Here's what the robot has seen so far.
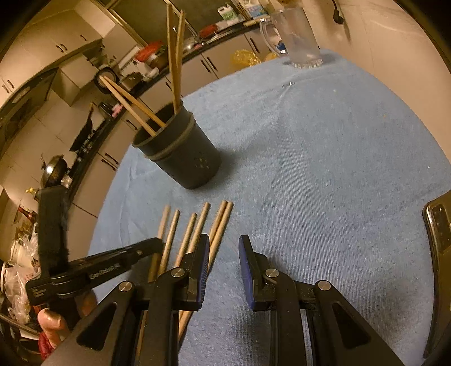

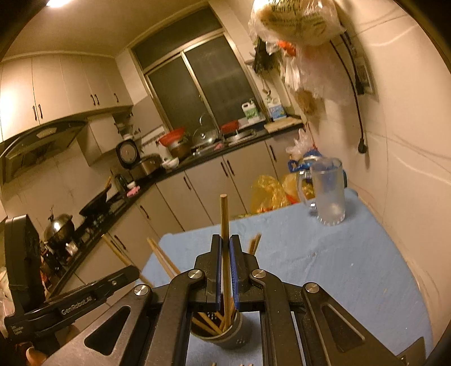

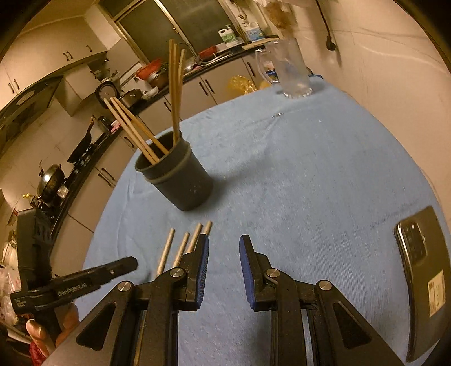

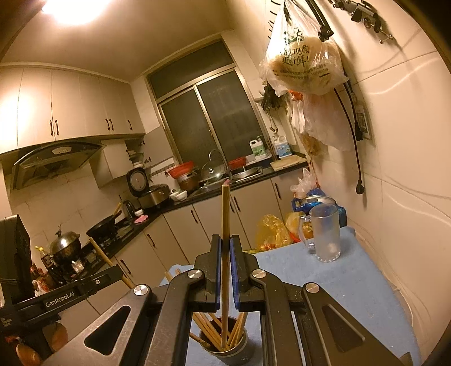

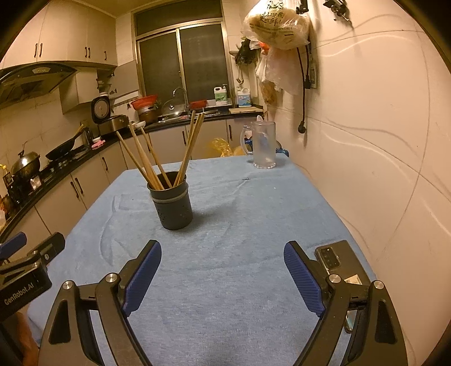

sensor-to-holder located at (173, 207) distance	320 millimeters
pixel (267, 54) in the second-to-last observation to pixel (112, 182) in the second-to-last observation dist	1811 millimeters
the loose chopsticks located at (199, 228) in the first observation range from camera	196 millimeters
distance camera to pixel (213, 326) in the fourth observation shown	250 millimeters
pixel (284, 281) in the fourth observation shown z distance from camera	402 millimeters
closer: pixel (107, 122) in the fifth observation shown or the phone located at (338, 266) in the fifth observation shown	the phone located at (338, 266) in the fifth observation shown
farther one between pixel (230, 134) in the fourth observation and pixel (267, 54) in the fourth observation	pixel (230, 134) in the fourth observation
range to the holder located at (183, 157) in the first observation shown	194 millimeters
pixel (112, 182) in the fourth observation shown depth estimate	1594 millimeters
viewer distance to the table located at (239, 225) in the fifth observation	345 millimeters
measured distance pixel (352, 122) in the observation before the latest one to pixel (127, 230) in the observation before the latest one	1605 millimeters
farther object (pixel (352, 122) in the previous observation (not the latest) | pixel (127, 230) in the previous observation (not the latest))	pixel (127, 230) in the previous observation (not the latest)
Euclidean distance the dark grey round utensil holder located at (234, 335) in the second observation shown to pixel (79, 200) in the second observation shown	1674 millimeters
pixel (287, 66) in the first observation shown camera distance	308 millimeters
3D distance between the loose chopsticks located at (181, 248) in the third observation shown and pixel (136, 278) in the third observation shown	98 millimeters
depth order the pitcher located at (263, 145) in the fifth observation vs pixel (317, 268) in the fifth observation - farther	the pitcher located at (263, 145) in the fifth observation
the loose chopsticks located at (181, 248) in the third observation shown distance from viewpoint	223 millimeters
